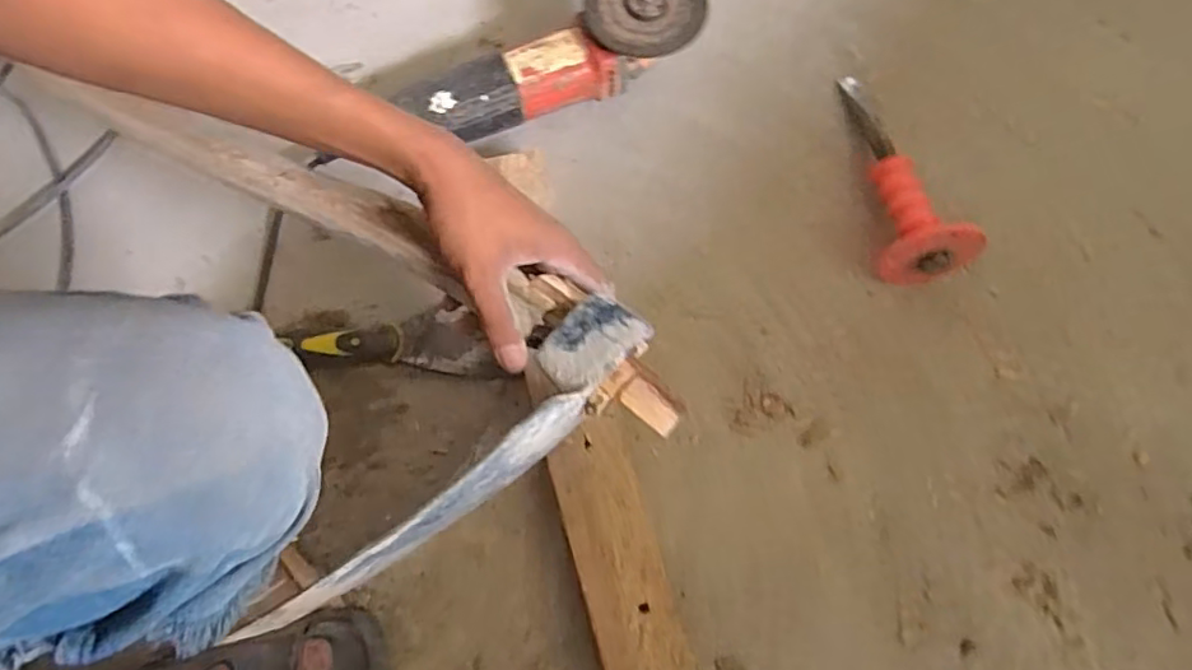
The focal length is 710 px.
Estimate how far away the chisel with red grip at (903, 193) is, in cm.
60.2
